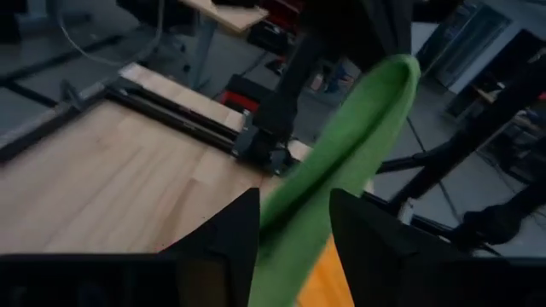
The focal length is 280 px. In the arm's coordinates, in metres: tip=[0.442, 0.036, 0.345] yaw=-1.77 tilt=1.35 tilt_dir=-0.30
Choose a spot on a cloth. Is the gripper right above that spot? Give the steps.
Cloth: at (342, 170)
Spot straight below the gripper: below the picture
Gap right in the picture ≈ 0.024 m
Gap up in the picture ≈ 0.030 m
Picture right, in the arm's axes = (cos(yaw), sin(yaw)) = (cos(-1.77), sin(-1.77)) = (-0.198, -0.980)
Picture up, in the arm's axes = (-sin(yaw), cos(yaw)) = (0.980, -0.198)
Move = gap right × picture right + gap up × picture up = 0.024 × (-0.198, -0.980) + 0.030 × (0.980, -0.198) = (0.025, -0.029) m
New position = tip + move = (0.442, 0.036) + (0.025, -0.029) = (0.467, 0.007) m
Distance to move = √(0.025² + (-0.029)²) = 0.038 m
Lined up (within 0.02 m)? 0.038 ≥ 0.02, so no
